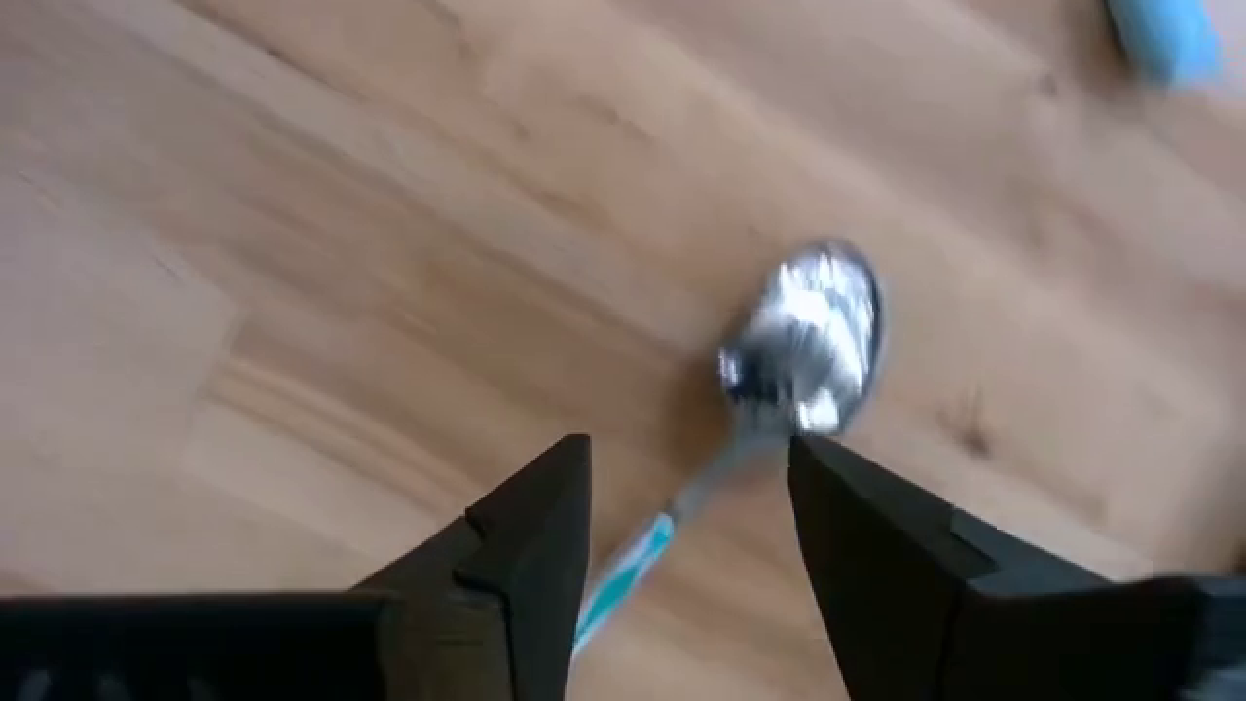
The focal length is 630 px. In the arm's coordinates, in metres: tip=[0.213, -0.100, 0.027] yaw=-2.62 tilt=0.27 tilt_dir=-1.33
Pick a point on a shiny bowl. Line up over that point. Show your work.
Shiny bowl: at (808, 335)
Where the gripper would land: (664, 409)
Offset right in the image ~ 0.035 m
Offset up in the image ~ 0.018 m
Image right, in the arm's axes = (cos(yaw), sin(yaw)) = (cos(-2.62), sin(-2.62)) = (-0.867, -0.498)
Image up, in the arm's axes = (-sin(yaw), cos(yaw)) = (0.498, -0.867)
Move = offset right * image right + offset up * image up = 0.035 * (-0.867, -0.498) + 0.018 * (0.498, -0.867) = (-0.021, -0.033) m
Target = tip + move = (0.213, -0.100) + (-0.021, -0.033) = (0.192, -0.133) m
Distance to move = sqrt((-0.021)**2 + (-0.033)**2) = 0.039 m
Already lined up (within 0.02 m)? 0.039 >= 0.02, so no
